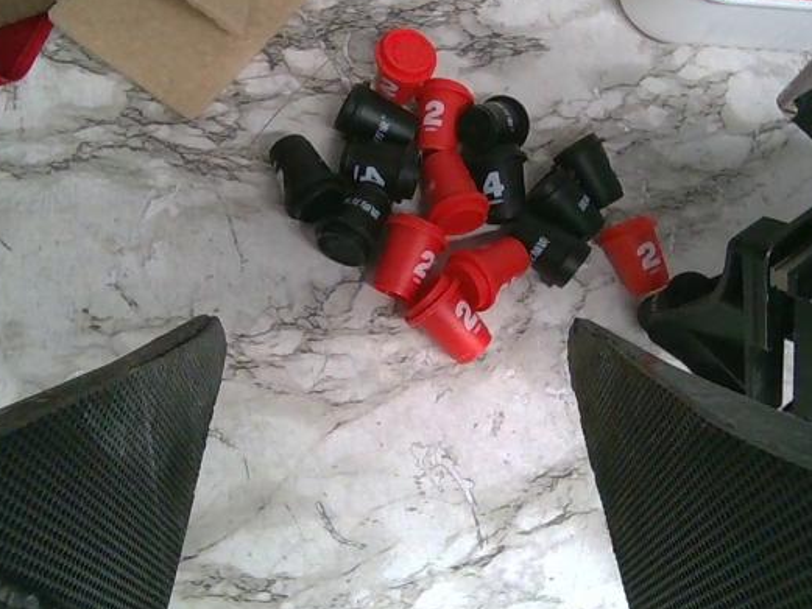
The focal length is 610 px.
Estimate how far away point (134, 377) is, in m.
0.103
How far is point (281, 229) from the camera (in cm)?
34.4
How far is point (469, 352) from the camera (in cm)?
32.3
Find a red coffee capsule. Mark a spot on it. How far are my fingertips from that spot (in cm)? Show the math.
Where the fingertips would meet: pixel (374, 329), depth ≈ 15.0 cm
Red coffee capsule: pixel (443, 315), depth ≈ 31.7 cm
Ahead = object depth − fingertip depth = 31.7 − 15.0 = 16.7 cm
Right of the fingertips ≈ 2.9 cm
Down from the fingertips ≈ 1.3 cm
Straight-line distance = √(ahead² + right² + down²) = √(16.7² + 2.9² + 1.3²) = 17.0 cm
